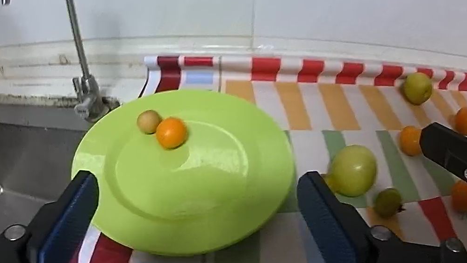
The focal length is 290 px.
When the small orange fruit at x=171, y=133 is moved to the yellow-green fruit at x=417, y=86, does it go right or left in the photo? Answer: right
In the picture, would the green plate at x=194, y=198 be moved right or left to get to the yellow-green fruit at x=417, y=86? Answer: right
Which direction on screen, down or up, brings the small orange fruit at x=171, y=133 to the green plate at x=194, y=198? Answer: down
